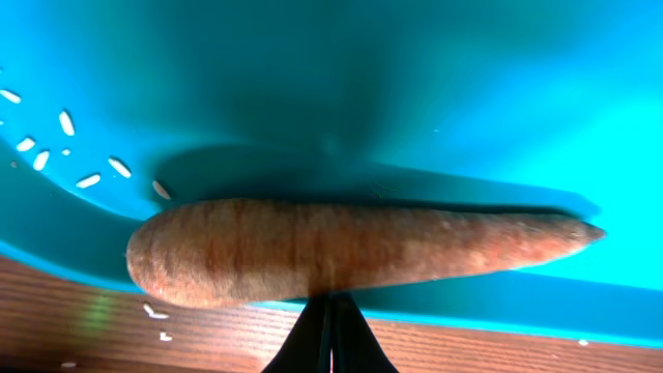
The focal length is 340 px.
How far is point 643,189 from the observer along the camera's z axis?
92mm

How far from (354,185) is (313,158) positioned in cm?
1.4

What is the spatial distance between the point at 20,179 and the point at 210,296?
0.194ft

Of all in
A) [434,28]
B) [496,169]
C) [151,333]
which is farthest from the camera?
[151,333]

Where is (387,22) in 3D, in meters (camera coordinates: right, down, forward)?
(0.011, -0.032, 0.066)

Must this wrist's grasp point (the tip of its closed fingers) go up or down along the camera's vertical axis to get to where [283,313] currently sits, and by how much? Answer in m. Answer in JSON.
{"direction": "down", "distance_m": 0.018}

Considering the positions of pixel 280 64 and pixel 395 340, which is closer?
pixel 280 64

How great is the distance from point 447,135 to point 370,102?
2.1 cm

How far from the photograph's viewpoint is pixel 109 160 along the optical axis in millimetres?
86

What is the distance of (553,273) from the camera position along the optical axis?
0.115 metres

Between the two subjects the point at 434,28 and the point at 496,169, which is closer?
the point at 434,28

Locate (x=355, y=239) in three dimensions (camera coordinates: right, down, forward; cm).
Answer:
(0.6, 1.3, 8.1)

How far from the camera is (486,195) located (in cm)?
9.3

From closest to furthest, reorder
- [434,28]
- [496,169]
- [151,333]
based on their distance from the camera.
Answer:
[434,28] < [496,169] < [151,333]

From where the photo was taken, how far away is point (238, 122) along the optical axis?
0.079 meters

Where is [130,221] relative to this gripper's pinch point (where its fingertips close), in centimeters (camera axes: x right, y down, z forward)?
(-5.9, -2.4, 0.3)

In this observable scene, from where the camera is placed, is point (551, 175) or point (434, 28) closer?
point (434, 28)

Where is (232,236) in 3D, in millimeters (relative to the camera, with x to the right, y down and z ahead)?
(-23, 11, 77)

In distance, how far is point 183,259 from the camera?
0.075m

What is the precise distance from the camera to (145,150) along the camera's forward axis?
84 mm

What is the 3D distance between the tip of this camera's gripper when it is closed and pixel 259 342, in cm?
7.5

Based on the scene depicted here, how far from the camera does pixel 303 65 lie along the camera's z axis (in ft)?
0.234

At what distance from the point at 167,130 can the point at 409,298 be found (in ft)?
0.274

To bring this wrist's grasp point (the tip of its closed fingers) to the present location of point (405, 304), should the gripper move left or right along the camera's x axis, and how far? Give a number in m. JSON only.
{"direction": "right", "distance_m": 0.023}

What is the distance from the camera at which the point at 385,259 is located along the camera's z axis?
8.1 centimetres

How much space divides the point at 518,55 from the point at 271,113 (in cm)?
5.5

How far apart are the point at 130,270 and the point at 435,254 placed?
0.074m
